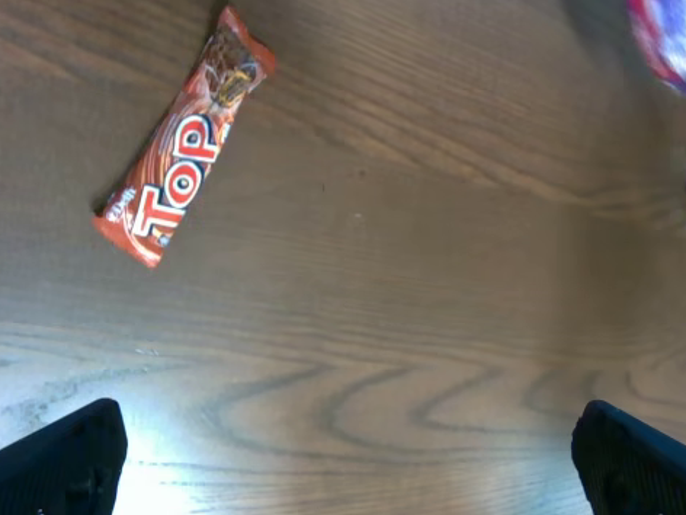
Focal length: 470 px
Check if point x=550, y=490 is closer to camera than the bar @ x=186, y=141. no
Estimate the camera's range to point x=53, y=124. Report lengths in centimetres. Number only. 29.9
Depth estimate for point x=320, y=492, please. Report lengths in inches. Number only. 15.5
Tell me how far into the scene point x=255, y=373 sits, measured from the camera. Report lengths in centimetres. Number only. 36.4
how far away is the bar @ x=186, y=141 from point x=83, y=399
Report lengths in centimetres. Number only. 18.5
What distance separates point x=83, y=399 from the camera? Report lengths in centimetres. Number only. 31.3
